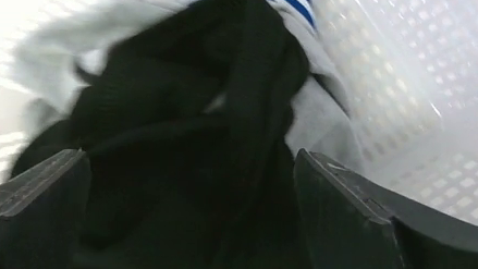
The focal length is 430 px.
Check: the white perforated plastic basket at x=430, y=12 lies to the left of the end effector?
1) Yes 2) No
2)

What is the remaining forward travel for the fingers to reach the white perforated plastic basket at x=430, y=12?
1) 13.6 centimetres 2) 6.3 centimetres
1)

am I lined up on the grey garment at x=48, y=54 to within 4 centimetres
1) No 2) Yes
1)

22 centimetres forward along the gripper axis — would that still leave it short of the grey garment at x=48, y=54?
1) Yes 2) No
2)

